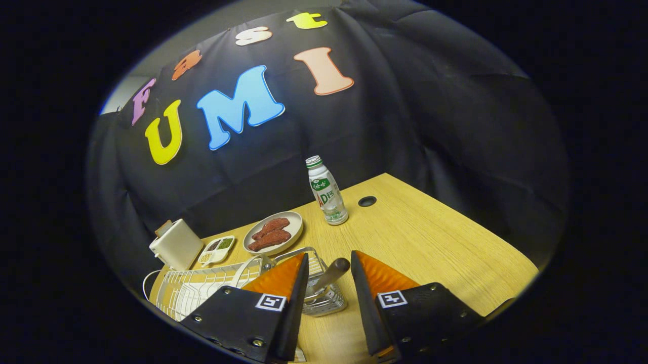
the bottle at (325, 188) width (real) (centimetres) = 5.7
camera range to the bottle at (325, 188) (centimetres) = 36.4
